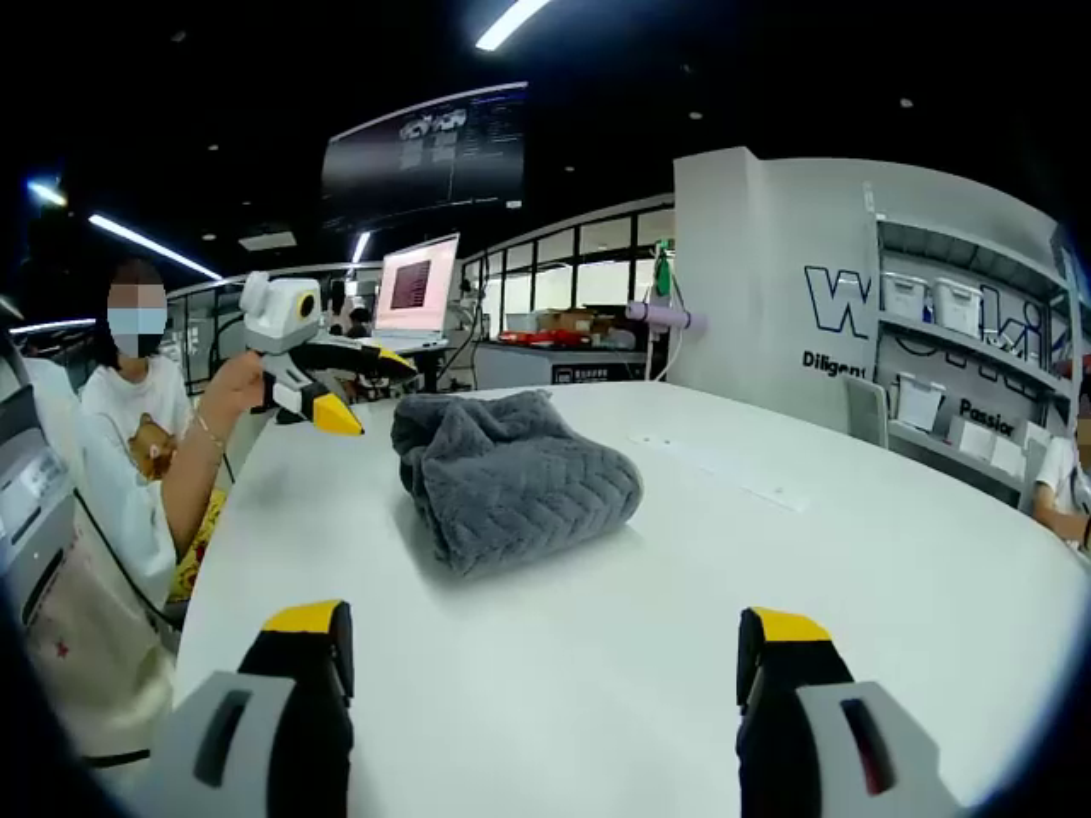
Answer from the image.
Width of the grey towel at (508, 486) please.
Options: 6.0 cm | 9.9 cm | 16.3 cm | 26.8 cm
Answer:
16.3 cm
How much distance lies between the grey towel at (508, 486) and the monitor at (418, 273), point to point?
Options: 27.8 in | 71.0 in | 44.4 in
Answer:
27.8 in
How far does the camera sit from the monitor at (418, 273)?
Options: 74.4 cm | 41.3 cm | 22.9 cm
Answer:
74.4 cm
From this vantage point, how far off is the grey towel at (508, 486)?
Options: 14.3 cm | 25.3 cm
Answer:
25.3 cm
